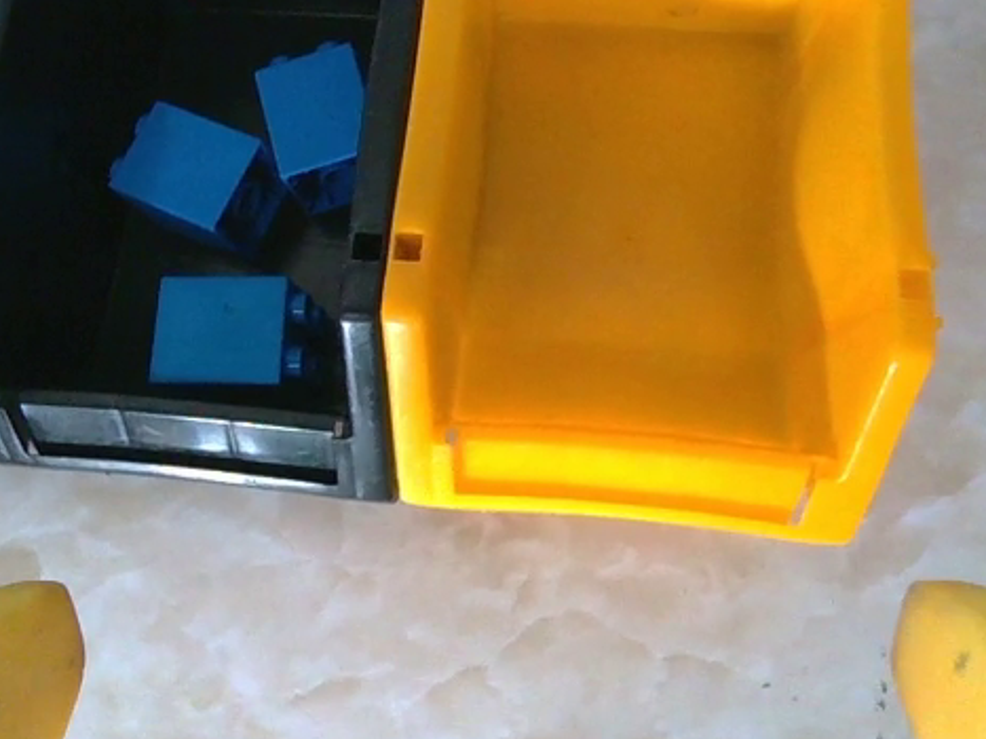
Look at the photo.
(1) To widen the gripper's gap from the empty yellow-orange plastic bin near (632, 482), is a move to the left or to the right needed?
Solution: Left
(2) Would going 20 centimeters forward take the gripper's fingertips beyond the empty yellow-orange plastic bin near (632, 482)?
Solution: Yes
